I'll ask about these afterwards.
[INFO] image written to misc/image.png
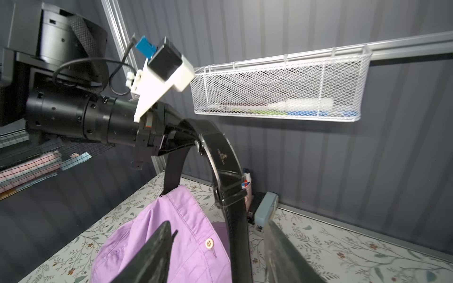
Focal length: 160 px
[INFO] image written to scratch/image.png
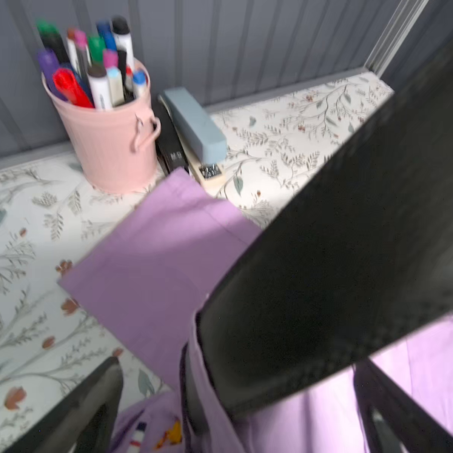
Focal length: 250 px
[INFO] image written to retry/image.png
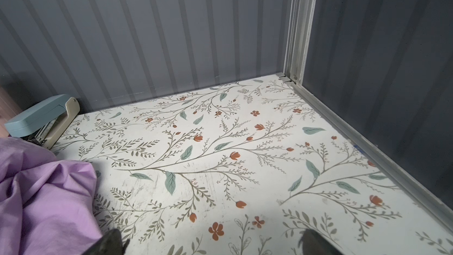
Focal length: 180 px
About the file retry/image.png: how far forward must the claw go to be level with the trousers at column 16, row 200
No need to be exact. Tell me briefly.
The trousers at column 16, row 200: 10 cm.
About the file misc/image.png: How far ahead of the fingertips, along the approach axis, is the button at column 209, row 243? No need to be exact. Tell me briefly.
Roughly 8 cm ahead of the tips.
